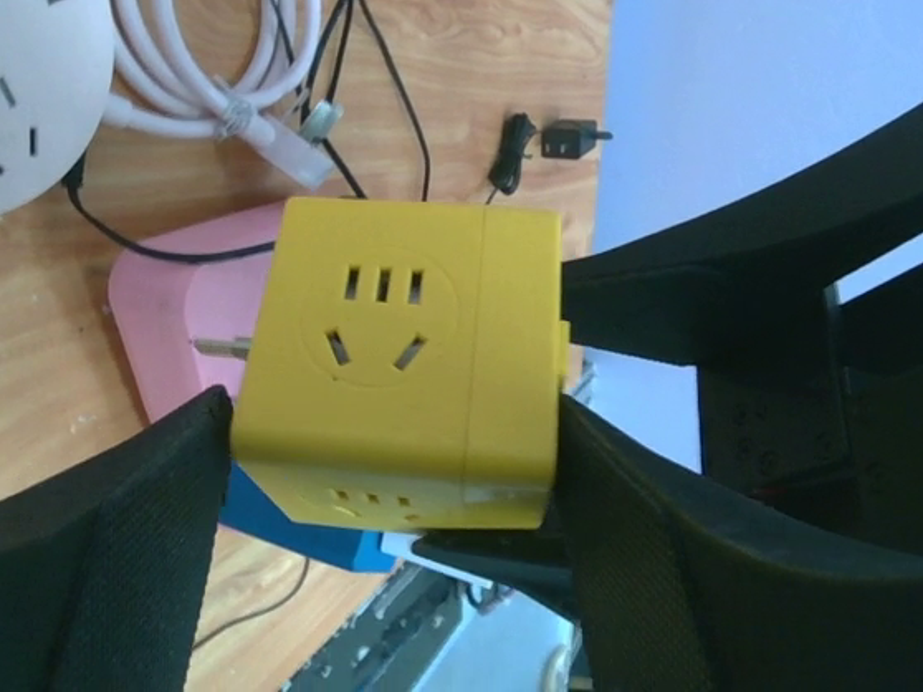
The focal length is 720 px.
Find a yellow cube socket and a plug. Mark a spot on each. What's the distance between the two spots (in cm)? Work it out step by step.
Yellow cube socket: pixel (394, 431), depth ≈ 12.2 cm
Plug: pixel (569, 136), depth ≈ 60.5 cm
Difference across the image ≈ 22.2 cm
Depth difference = 60.5 - 12.2 = 48.3 cm
Total distance = sqrt(difference across the image^2 + depth difference^2) = sqrt(22.2^2 + 48.3^2) = 53.2 cm
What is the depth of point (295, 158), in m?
0.29
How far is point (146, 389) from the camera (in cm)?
25.2
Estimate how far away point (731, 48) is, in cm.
74.6
